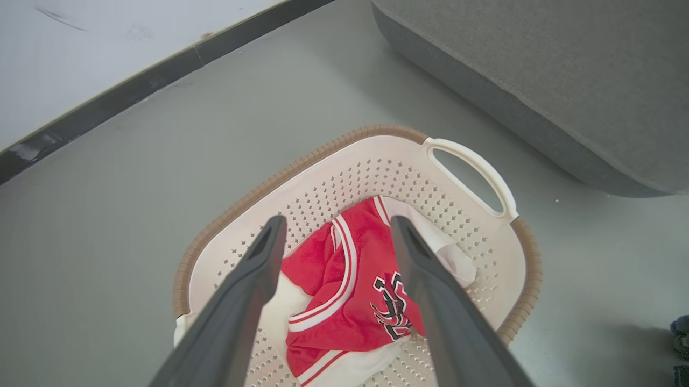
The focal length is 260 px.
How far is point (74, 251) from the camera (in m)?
0.414
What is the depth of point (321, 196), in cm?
35.8
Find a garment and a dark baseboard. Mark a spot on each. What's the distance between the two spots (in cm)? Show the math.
Garment: pixel (347, 334), depth ≈ 30.9 cm
Dark baseboard: pixel (63, 130), depth ≈ 49.1 cm
Gap in the image plane ≈ 64.3 cm
Depth gap = 49.1 − 30.9 = 18.2 cm
Straight-line distance = √(gap in the image plane² + depth gap²) = √(64.3² + 18.2²) = 66.8 cm
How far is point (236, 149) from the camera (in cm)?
50.1
